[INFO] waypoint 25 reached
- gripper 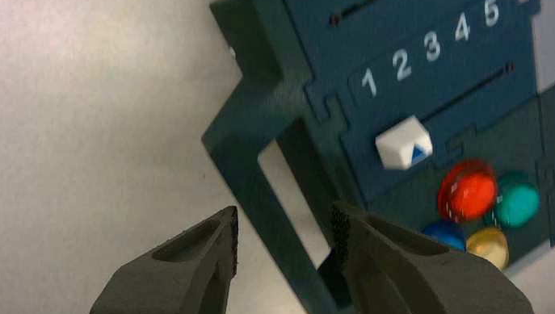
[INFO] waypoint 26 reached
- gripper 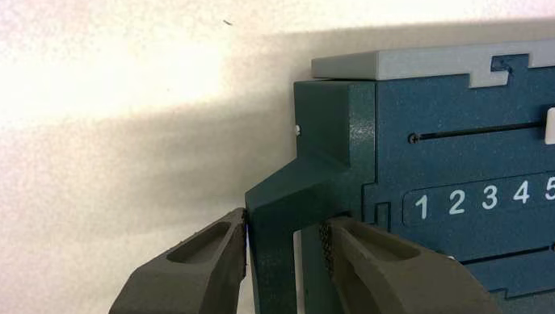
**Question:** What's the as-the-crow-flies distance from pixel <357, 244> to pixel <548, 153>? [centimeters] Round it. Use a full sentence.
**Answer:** The vector from pixel <357, 244> to pixel <548, 153> has a length of 10cm.

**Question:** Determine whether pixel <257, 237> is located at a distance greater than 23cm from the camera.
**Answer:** no

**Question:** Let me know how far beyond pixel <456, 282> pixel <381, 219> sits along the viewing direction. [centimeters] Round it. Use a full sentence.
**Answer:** In this image, pixel <381, 219> is behind pixel <456, 282> by roughly 6cm.

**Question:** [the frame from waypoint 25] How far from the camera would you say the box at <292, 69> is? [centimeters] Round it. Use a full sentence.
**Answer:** Relative to the camera, the box at <292, 69> sits at a depth of 12cm.

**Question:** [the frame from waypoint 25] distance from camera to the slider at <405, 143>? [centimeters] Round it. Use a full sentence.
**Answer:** From where the picture was taken, the slider at <405, 143> is about 14cm away.

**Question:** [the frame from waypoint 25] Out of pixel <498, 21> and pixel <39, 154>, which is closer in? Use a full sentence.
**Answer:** Comparing pixel <498, 21> and pixel <39, 154>, the smaller distance from the camera belongs to pixel <498, 21>.

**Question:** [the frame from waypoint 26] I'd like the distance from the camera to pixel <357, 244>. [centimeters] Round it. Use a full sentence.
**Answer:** The distance between the camera and pixel <357, 244> comes out to 10cm.

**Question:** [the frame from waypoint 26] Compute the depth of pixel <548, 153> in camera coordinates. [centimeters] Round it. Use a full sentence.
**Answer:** The distance between the lens and pixel <548, 153> is 14cm.

